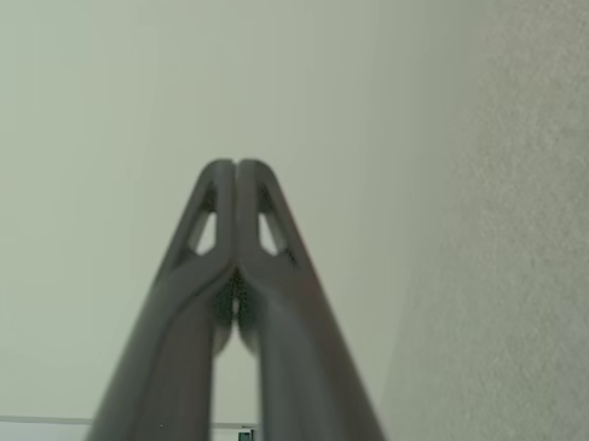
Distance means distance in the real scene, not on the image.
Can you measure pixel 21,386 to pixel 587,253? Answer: approximately 121.4 centimeters
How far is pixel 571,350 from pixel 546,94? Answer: approximately 11.7 centimeters
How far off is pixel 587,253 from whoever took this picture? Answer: approximately 25.7 centimeters
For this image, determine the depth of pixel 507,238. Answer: approximately 33.4 centimeters
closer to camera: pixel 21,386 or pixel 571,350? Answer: pixel 571,350
